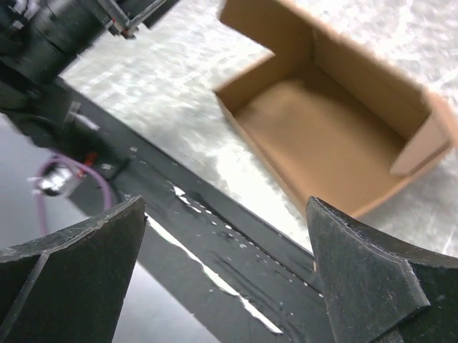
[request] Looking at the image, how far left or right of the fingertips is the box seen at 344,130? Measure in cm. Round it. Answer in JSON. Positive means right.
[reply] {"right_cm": 16}
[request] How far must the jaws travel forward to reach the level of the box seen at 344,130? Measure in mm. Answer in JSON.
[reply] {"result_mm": 228}
